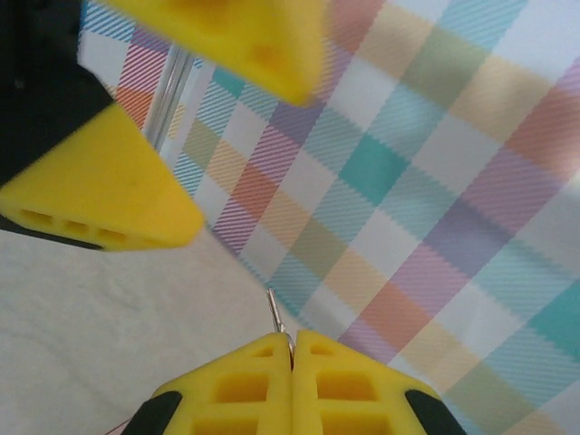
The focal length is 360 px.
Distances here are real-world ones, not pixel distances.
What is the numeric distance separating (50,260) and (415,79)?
23.27 inches

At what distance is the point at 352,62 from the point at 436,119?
16.6 cm

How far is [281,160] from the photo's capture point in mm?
672

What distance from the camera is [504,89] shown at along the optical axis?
1.536 feet

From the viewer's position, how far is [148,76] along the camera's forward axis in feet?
2.413

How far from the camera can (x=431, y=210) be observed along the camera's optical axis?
21.20 inches

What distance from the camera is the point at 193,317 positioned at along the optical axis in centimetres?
54.5

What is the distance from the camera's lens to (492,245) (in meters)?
0.501

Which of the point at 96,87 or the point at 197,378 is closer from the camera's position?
the point at 197,378

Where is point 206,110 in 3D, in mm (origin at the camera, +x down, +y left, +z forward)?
(-232, 170, 759)

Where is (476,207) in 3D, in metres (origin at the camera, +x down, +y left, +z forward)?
(-0.015, -0.272, 0.506)

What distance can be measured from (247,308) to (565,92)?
1.801 feet

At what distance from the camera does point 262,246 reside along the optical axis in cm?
72.0

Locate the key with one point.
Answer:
(275, 313)

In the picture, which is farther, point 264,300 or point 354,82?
point 264,300

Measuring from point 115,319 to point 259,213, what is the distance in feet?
1.082

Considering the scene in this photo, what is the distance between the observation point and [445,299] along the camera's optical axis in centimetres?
54.4

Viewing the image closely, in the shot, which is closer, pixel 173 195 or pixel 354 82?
pixel 173 195
